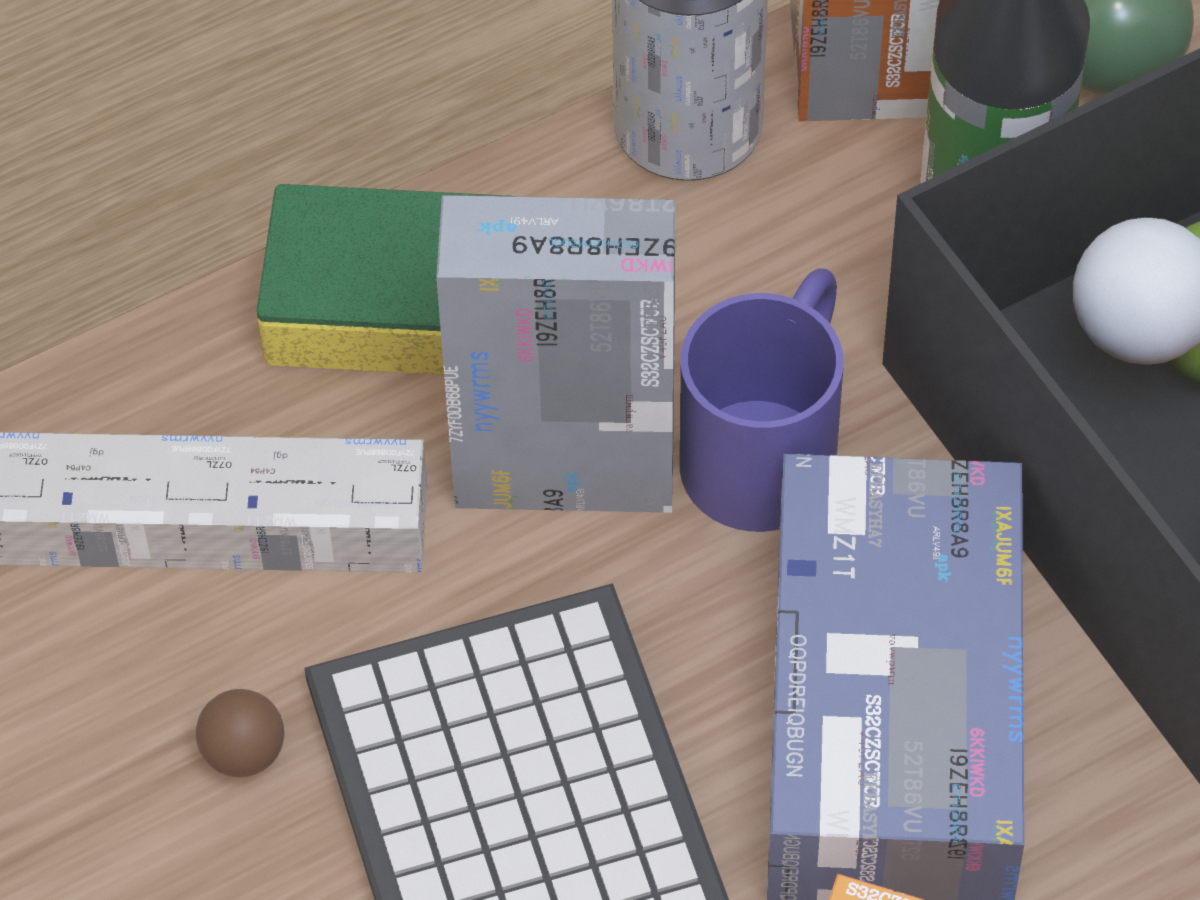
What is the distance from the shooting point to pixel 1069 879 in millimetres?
1510

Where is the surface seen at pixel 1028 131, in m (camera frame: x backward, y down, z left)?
(-1.559, -0.129, -0.173)

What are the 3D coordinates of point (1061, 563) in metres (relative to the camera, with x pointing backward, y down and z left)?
(-1.560, 0.046, -0.186)

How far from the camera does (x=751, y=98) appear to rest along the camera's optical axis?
1.666m

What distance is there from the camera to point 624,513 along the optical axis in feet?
5.262

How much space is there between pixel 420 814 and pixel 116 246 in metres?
1.166

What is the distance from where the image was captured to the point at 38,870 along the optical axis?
151.7cm

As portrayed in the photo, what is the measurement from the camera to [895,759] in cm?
147.1

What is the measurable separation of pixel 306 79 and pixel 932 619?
1275mm

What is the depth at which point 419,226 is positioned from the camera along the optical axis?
1.637 meters

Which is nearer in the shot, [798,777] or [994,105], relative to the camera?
[798,777]

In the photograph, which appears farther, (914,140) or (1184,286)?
(914,140)

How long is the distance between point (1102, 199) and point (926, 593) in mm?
216

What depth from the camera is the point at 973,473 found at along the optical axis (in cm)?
154.1

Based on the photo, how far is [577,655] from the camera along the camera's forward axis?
5.077ft

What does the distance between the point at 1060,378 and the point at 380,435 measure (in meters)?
0.288

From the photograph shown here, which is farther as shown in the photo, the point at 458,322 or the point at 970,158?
the point at 970,158
